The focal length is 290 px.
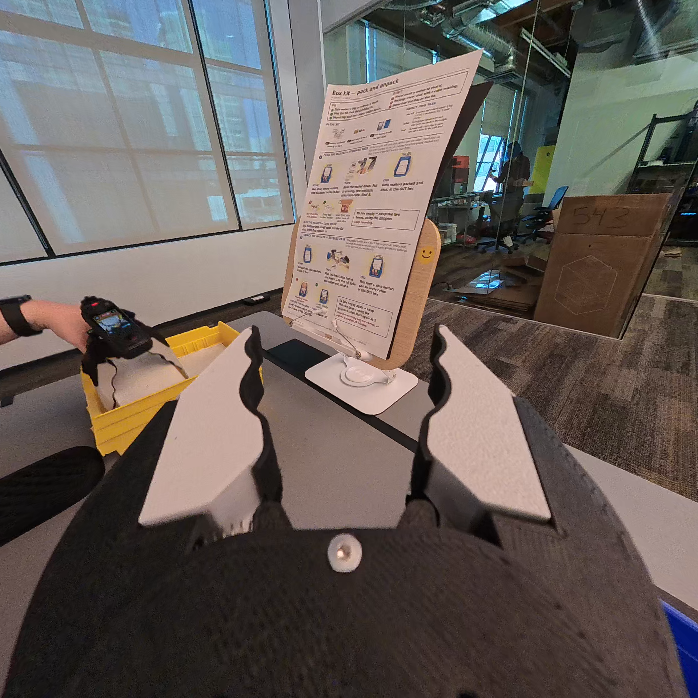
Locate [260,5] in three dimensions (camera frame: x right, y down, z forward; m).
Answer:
(-0.809, -3.150, 2.687)

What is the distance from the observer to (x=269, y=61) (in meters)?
2.880

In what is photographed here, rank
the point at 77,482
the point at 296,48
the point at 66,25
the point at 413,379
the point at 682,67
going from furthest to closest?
the point at 682,67 > the point at 296,48 > the point at 66,25 > the point at 413,379 > the point at 77,482

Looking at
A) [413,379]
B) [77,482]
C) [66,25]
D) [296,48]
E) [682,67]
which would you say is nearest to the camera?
[77,482]

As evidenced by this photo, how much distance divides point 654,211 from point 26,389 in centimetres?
422.3

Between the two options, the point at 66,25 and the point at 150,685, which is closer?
the point at 150,685

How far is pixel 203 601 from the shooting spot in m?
0.045

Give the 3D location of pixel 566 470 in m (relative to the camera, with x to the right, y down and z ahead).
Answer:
(0.050, 0.028, 0.068)

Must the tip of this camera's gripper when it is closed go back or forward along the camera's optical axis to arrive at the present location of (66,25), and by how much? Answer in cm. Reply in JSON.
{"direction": "forward", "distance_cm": 180.2}

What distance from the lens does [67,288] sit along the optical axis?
2.274m

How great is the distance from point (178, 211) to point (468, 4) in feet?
11.954

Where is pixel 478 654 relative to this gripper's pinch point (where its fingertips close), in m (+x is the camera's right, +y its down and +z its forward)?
(0.019, 0.055, -0.113)

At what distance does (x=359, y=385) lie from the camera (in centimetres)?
62.5

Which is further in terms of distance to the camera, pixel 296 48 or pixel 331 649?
pixel 296 48

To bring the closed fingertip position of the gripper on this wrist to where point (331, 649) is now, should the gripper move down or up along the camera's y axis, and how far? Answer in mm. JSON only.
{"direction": "down", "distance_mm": 54}

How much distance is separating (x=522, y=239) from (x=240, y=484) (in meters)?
4.218

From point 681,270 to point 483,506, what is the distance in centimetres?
528.7

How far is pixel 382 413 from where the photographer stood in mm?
556

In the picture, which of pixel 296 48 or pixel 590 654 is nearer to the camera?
pixel 590 654

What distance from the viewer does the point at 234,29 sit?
2.605 m

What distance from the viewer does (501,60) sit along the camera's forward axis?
4.367 meters

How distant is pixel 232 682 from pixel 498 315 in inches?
117.94

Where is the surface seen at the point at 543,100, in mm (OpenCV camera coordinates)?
(3099, -3955, 4661)

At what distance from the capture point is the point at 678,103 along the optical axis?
12.235 feet

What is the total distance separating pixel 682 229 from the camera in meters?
4.271

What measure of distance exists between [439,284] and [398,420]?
337.5 centimetres

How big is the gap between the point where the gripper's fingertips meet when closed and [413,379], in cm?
51.5
